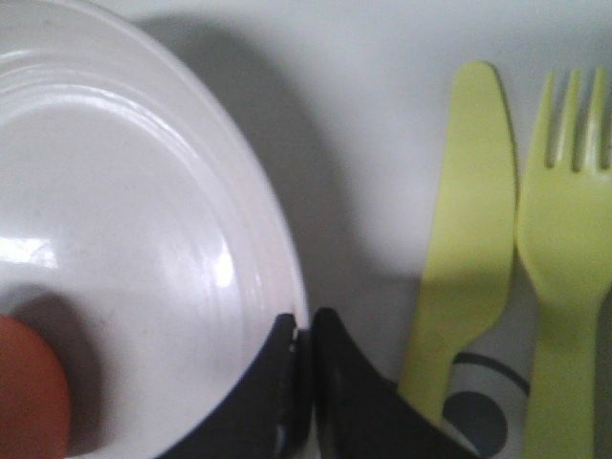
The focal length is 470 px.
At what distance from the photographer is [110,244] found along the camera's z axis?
0.515ft

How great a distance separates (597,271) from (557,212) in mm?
17

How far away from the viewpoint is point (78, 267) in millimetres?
161

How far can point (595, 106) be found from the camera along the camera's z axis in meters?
0.121

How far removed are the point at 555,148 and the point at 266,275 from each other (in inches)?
3.32

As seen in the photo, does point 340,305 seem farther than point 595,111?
Yes

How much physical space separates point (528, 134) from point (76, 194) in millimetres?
142

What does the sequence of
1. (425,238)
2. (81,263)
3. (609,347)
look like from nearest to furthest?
1. (609,347)
2. (425,238)
3. (81,263)

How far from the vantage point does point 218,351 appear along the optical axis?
0.146 meters

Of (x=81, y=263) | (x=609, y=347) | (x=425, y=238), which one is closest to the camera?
(x=609, y=347)

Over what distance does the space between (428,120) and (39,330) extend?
0.150 metres

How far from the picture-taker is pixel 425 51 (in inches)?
5.79

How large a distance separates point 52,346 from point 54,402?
20 millimetres

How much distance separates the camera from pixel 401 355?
0.135 meters

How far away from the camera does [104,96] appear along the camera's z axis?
0.152 meters

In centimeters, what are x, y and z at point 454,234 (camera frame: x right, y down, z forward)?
(4.2, 0.5, 13.2)

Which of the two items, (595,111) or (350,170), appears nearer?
(595,111)

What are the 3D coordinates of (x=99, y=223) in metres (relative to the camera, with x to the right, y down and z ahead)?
(-0.068, 0.002, 0.158)

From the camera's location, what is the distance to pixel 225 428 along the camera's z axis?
6.8 centimetres

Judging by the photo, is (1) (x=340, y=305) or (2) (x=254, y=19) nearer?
(1) (x=340, y=305)

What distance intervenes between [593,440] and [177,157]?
0.438 feet

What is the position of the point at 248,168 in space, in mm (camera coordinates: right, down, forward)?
(-16, -14, 135)

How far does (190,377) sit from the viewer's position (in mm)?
149
